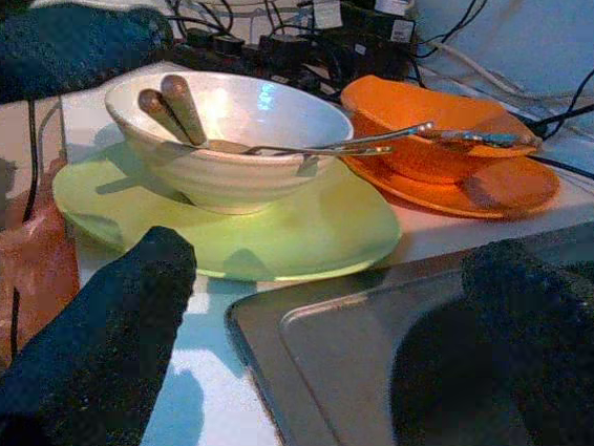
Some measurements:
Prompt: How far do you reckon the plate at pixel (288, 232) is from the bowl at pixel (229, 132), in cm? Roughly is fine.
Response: 11 centimeters

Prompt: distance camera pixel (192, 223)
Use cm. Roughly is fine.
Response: 27 centimeters

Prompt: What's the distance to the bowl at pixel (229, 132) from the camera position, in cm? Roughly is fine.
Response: 33 centimeters

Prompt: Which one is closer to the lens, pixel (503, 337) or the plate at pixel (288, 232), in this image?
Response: pixel (503, 337)

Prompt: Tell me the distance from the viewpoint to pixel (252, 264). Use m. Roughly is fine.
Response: 0.24 meters

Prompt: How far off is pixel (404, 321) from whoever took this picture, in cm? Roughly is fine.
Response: 24 centimeters

